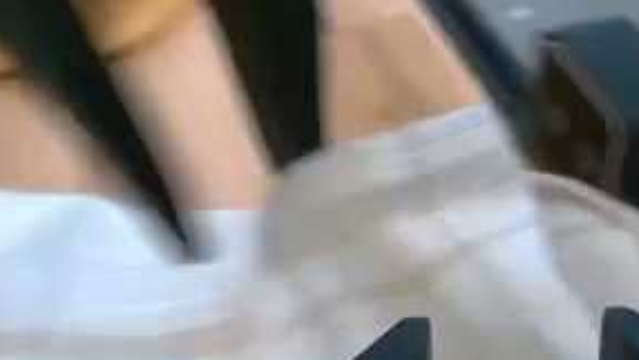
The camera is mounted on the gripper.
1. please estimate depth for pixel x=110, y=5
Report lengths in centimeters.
32.6 cm
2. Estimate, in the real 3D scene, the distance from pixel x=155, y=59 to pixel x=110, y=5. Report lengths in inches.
1.5 in
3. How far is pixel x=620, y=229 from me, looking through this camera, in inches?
6.5 in
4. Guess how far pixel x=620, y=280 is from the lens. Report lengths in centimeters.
15.6 cm
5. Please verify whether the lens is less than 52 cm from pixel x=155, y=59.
yes
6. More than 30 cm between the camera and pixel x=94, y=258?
no
